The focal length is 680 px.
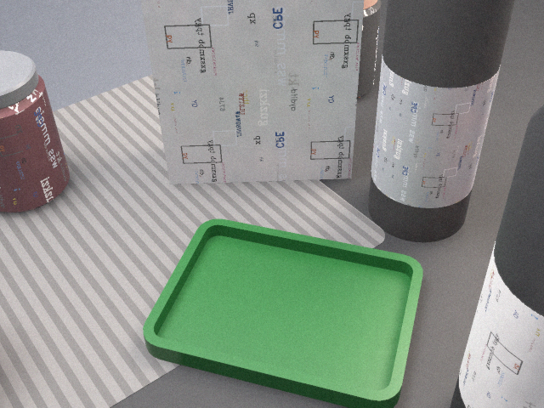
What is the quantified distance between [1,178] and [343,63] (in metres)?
0.312

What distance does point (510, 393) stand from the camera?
1.227ft

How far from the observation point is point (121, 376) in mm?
489

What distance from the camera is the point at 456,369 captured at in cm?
48.9

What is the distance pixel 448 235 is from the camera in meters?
0.588

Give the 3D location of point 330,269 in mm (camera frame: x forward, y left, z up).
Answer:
(559, -48, -54)

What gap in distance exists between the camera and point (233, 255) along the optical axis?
0.574 metres

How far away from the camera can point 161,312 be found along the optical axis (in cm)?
51.3

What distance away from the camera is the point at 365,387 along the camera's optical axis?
47.5cm

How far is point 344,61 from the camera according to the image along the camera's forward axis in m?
0.567

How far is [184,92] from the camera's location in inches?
22.94

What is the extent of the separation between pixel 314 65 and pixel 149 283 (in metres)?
0.228

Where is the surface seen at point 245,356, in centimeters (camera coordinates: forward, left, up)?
(49.7, 2.0, -11.2)

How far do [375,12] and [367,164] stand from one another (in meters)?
0.160

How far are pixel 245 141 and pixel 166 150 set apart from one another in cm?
7.3

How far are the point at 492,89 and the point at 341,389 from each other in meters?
0.246

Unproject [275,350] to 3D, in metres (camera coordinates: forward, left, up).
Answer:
(0.500, -0.003, -0.108)

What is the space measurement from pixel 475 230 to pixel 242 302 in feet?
0.714
